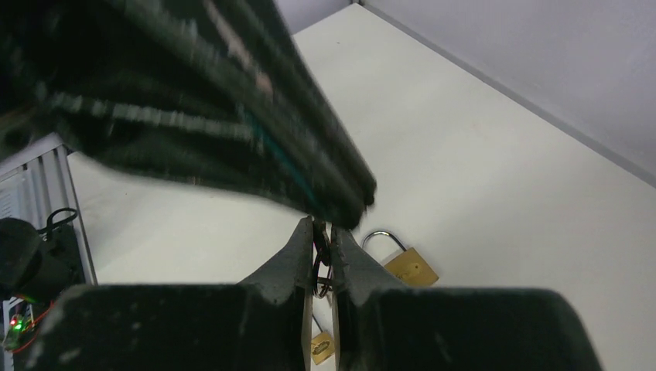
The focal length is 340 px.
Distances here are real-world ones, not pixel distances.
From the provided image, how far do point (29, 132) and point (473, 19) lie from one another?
2.133ft

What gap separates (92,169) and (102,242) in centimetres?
17.0

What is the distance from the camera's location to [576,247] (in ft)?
1.36

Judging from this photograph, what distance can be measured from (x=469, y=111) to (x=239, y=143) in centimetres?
55.1

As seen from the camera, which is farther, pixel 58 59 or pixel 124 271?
pixel 124 271

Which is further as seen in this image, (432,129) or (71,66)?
(432,129)

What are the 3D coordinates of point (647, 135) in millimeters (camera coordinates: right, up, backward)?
(432, 69, -448)

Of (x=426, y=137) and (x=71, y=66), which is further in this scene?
(x=426, y=137)

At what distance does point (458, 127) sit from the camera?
0.54 m

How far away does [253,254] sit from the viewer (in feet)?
1.56

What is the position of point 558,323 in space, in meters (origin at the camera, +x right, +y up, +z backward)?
(0.023, -0.014, -0.033)

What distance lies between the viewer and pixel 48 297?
0.46 metres

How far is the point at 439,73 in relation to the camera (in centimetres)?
61.8

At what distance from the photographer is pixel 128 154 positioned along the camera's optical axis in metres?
0.10

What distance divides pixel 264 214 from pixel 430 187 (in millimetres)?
251

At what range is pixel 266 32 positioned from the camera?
0.07m

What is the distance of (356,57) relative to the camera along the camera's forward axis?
2.215 ft
